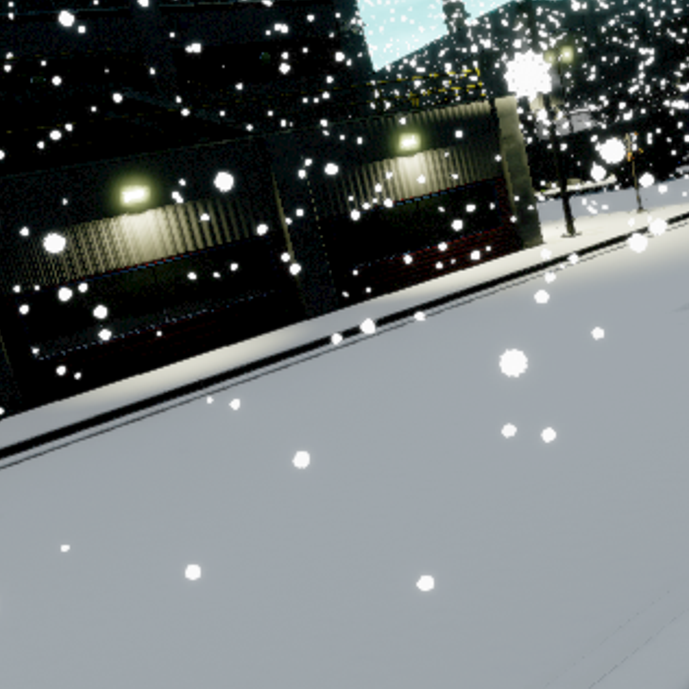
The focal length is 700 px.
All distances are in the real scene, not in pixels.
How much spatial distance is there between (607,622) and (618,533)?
3.66 ft

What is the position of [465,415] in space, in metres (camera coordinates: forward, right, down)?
(9.06, 1.60, 0.90)

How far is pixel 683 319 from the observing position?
10845 millimetres

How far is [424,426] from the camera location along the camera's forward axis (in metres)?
9.07

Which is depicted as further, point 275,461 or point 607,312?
point 607,312

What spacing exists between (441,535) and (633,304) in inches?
323

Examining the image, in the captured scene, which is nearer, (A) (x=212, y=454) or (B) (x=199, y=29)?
(A) (x=212, y=454)

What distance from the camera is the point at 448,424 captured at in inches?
351

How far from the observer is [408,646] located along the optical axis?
16.0 feet

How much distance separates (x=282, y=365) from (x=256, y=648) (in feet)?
31.2

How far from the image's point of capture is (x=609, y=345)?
10453 mm

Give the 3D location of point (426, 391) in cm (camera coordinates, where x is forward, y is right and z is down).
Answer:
(1057, 127, 68)

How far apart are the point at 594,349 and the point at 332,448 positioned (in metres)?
4.35

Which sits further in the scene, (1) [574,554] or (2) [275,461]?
(2) [275,461]

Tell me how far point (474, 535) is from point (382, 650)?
151cm

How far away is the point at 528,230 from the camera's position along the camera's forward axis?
22360mm

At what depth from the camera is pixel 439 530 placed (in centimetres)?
632

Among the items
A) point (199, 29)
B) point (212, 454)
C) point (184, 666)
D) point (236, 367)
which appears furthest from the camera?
point (199, 29)

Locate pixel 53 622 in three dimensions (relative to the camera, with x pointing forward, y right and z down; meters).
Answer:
(6.59, -2.56, 2.45)

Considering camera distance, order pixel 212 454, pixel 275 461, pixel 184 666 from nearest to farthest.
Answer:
pixel 184 666, pixel 275 461, pixel 212 454

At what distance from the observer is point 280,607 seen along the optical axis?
19.0 feet

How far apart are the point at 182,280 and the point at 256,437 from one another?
8.13 m

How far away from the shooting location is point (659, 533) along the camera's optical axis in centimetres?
535
